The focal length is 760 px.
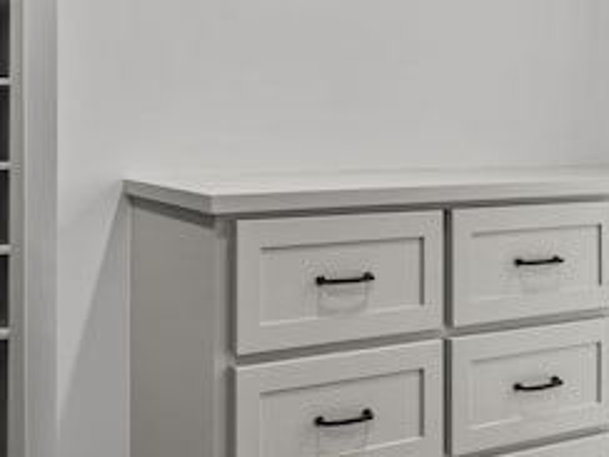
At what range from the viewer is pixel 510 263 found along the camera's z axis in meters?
1.89

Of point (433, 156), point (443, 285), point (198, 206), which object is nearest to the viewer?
point (198, 206)

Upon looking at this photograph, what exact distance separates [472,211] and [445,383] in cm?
38

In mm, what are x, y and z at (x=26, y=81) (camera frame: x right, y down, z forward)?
(-758, -402, 1951)

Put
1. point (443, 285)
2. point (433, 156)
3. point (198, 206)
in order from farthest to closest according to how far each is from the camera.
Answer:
point (433, 156) → point (443, 285) → point (198, 206)

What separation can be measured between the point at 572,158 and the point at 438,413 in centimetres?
129

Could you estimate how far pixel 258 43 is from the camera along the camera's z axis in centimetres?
205

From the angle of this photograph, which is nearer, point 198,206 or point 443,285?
point 198,206

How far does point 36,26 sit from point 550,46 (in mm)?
1673

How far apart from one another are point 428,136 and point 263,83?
59 centimetres

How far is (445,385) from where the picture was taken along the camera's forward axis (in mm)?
1810

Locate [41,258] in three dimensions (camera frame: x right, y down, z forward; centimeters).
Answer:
(-69, 8, 190)

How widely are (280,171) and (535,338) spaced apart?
0.72m

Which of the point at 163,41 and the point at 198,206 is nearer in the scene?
the point at 198,206

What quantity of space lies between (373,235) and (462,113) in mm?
963

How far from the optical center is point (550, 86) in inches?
106

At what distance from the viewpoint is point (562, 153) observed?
2744mm

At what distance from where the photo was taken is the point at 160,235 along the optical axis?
168 cm

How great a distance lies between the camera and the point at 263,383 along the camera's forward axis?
1.54 m

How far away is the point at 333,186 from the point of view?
1.65 meters

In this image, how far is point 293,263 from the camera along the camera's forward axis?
61.3 inches

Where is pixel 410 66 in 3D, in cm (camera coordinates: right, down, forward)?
(30, -49, 236)

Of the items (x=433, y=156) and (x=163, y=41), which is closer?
(x=163, y=41)
